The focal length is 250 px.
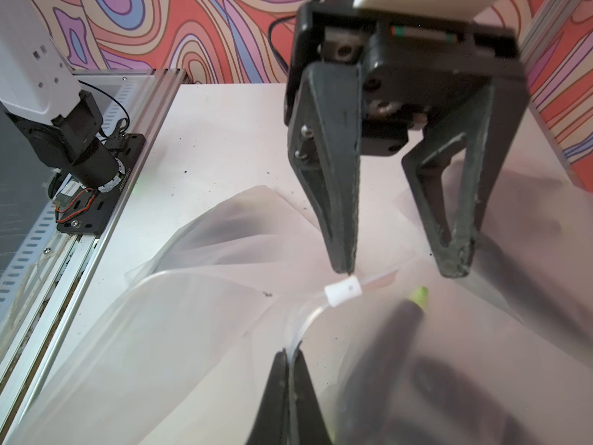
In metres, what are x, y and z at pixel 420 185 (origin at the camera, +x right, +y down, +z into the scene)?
(0.070, -0.019, 0.144)

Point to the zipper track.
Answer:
[306,320]

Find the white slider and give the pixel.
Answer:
(343, 295)

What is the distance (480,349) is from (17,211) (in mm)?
694

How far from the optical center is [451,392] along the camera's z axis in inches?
10.58

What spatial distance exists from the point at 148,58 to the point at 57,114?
36.0 cm

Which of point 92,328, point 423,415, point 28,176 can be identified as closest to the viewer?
point 423,415

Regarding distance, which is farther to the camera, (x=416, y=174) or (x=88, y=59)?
(x=88, y=59)

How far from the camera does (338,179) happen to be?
10.4cm

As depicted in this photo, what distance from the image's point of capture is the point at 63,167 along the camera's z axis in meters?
0.35

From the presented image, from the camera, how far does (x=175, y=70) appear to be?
57.7 cm

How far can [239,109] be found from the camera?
1.662 feet

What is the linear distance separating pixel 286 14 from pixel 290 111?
47.4 cm

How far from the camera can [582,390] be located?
0.875 feet

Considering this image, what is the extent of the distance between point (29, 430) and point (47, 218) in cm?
27.5

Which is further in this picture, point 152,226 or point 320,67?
point 152,226

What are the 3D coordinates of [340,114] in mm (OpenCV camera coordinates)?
(18, -42, 104)

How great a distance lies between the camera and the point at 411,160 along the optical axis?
15.3cm

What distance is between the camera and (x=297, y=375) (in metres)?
0.08
